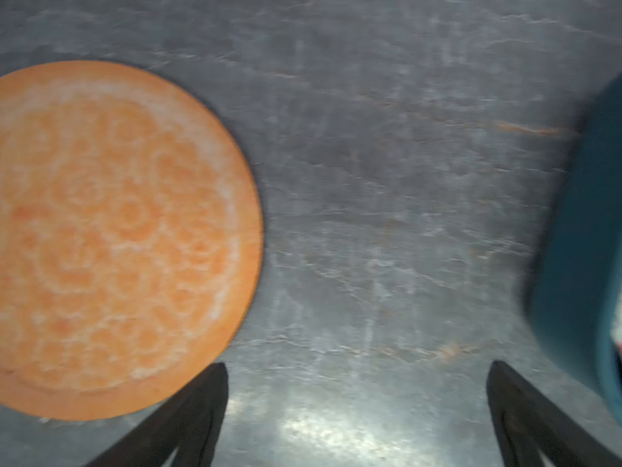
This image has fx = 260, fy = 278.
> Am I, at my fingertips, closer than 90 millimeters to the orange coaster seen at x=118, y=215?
no
